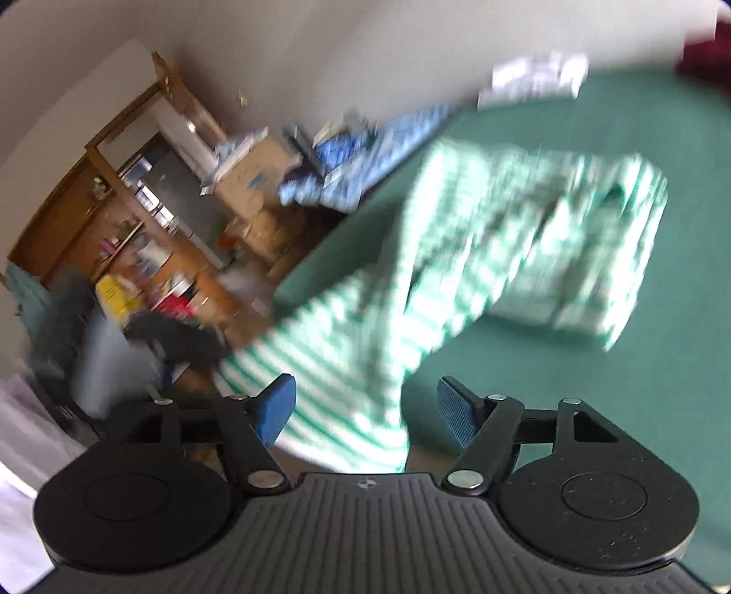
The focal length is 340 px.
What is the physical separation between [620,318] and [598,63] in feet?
1.903

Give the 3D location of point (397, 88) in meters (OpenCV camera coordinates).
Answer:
(0.071, -0.604, 0.807)

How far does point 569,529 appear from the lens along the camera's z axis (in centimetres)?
3.9

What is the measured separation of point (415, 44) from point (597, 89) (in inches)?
17.48

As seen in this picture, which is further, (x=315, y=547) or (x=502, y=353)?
(x=502, y=353)

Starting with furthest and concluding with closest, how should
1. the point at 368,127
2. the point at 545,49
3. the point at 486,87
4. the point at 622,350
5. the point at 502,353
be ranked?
1. the point at 368,127
2. the point at 486,87
3. the point at 545,49
4. the point at 502,353
5. the point at 622,350

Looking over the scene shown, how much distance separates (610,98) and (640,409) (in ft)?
1.769

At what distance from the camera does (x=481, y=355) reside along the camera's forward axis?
0.241m

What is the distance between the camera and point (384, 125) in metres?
0.958

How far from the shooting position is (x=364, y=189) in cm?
76.4

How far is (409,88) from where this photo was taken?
2.562 feet

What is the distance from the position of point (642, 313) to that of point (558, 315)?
64mm

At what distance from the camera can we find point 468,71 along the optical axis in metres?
0.630

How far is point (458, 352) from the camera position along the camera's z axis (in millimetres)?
255

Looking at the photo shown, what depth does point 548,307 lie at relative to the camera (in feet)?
0.730

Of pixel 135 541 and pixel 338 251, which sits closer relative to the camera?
pixel 135 541

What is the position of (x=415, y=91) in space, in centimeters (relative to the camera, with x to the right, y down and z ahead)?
(11.8, -57.4, 77.5)
